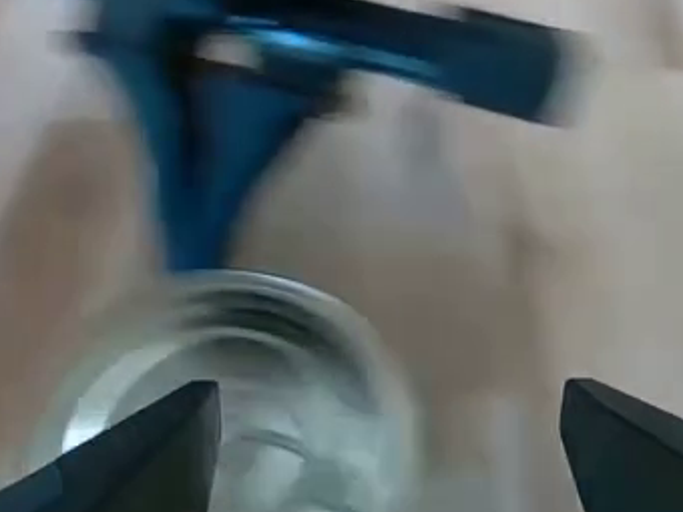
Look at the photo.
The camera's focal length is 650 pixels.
Query: Find: distance between gripper tips and the tin seen at (236, 456). Answer in mm. Number only.
Result: 77
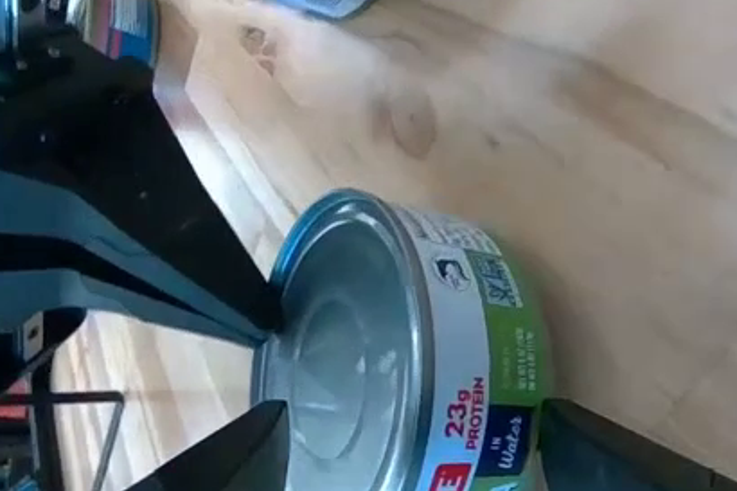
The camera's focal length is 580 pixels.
Query: Find: distance between gripper tips and the green-and-white label seen at (509, 367). Answer in mm. Number only.
Result: 20
